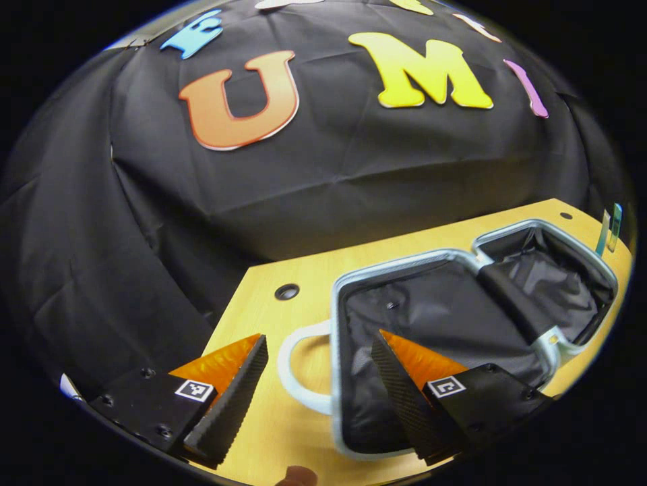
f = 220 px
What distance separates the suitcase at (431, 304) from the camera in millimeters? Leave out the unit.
239

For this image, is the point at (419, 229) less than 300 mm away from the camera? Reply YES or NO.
NO

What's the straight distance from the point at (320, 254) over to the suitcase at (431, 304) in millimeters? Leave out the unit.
306

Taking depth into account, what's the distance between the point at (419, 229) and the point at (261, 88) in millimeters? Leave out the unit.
521

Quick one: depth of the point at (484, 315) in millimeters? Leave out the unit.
187

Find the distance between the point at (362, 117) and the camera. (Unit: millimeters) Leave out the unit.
360

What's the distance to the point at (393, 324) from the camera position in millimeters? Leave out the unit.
236

